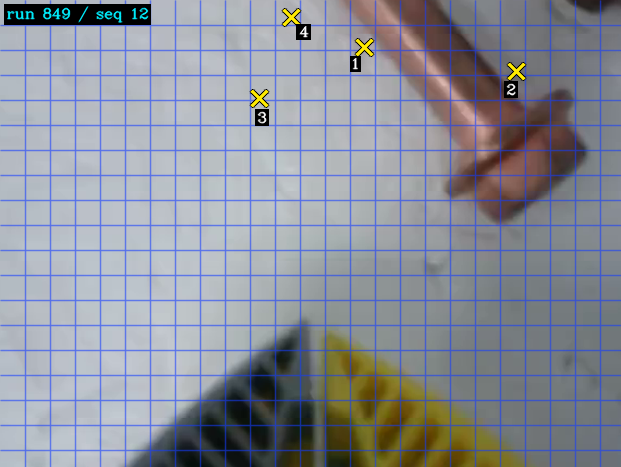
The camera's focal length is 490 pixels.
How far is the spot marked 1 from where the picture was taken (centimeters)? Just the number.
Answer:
14.6
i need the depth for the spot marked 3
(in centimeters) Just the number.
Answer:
14.9
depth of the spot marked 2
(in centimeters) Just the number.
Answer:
14.7
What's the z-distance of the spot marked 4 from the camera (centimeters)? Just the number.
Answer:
14.4
